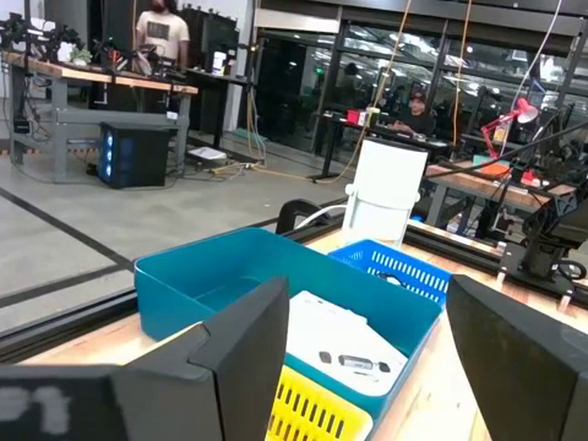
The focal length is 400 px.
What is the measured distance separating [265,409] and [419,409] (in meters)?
0.32

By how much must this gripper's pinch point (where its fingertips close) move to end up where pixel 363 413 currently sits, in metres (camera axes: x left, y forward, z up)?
(-0.023, 0.143, -0.104)

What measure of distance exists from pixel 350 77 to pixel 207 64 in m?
1.52

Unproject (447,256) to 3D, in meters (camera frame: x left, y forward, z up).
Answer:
(-0.296, 0.734, -0.069)

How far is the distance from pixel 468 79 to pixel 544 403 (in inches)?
170.05

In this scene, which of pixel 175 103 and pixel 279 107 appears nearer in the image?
pixel 175 103

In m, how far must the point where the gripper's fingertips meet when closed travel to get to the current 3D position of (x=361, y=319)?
0.34

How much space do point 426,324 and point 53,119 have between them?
3.21 metres

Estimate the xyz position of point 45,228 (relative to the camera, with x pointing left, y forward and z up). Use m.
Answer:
(1.390, 2.387, -0.046)

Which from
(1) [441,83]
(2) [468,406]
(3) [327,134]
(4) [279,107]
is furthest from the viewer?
(4) [279,107]

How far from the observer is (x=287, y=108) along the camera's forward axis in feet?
15.32

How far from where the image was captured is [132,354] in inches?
14.05

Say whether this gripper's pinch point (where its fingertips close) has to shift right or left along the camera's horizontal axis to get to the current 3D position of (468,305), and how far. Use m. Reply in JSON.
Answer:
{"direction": "right", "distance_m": 0.019}

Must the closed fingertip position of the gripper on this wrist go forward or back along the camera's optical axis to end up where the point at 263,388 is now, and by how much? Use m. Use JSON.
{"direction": "back", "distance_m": 0.025}

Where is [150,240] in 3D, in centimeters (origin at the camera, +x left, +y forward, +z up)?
(84.2, 244.9, -12.0)

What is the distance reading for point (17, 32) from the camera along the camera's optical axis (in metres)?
3.07

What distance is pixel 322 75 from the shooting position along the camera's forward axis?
4.38 metres

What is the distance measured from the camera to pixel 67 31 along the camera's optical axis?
119.04 inches

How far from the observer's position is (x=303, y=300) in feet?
1.48

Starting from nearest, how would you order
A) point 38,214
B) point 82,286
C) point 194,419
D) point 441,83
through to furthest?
point 194,419 < point 82,286 < point 38,214 < point 441,83

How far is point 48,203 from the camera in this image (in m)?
2.72

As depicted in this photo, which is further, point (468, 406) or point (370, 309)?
point (370, 309)

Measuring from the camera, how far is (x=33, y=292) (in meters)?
1.79

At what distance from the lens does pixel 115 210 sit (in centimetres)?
281.7

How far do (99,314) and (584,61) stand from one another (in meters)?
4.22

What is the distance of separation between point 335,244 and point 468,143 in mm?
2697

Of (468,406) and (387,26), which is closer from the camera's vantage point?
(468,406)
